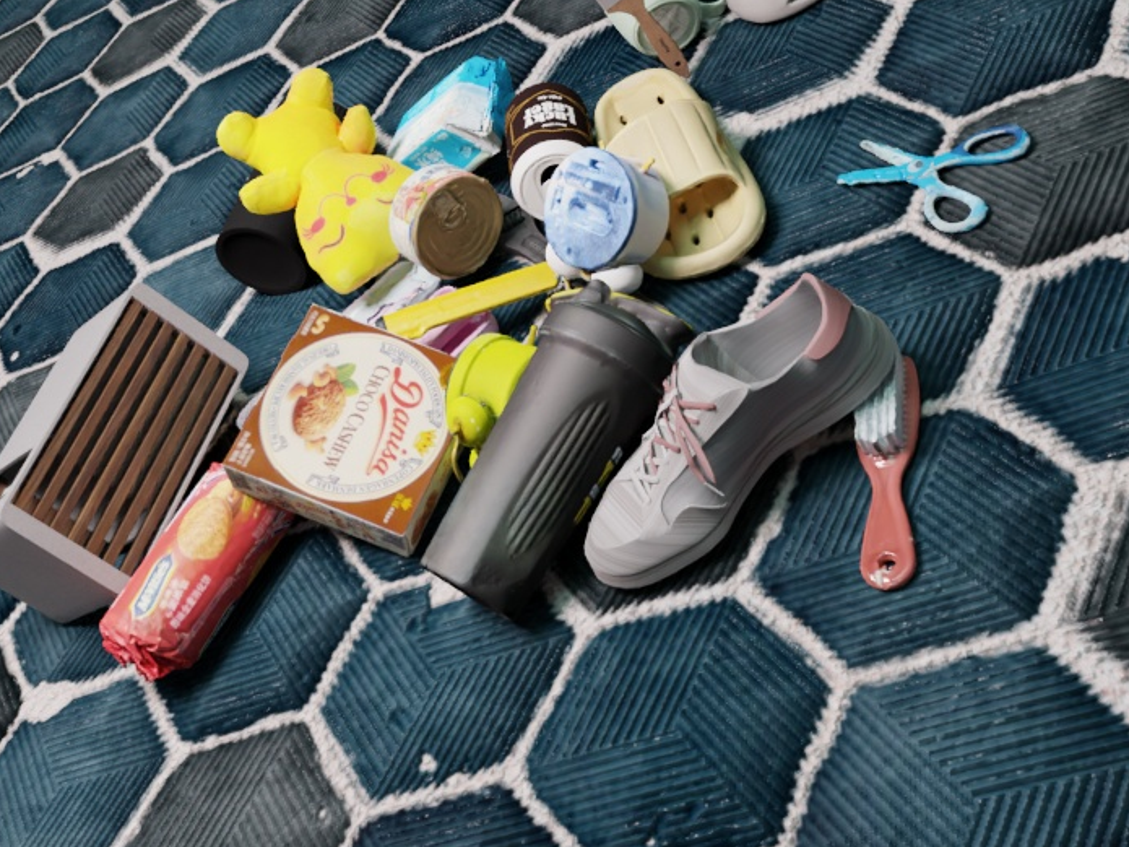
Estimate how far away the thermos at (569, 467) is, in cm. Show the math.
Edge pixels: (632, 299), (479, 603)
Real size across the view ≈ 22.0 cm
Size in pixels = √((632 - 479)² + (603 - 299)²) = 340 px
Focal length ≈ 1490 px
Depth = focal length · real size / size in pixels = 1490 · 22.0 / 340 = 96.4 cm
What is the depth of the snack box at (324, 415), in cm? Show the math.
Edge pixels: (257, 397), (451, 474)
Real size across the view ≈ 15.0 cm
Size in pixels = √((451 - 257)² + (474 - 397)²) = 209 px
Depth = focal length · real size / size in pixels = 1490 · 15.0 / 209 = 106.9 cm
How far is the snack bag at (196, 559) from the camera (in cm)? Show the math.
Edge pixels: (247, 494), (129, 665)
Real size across the view ≈ 15.1 cm
Size in pixels = √((247 - 129)² + (665 - 494)²) = 208 px
Depth = focal length · real size / size in pixels = 1490 · 15.1 / 208 = 108.2 cm
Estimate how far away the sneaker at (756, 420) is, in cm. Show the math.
Edge pixels: (592, 571), (869, 311)
Real size across the view ≈ 23.1 cm
Size in pixels = √((869 - 592)² + (571 - 311)²) = 380 px
Depth = focal length · real size / size in pixels = 1490 · 23.1 / 380 = 90.6 cm
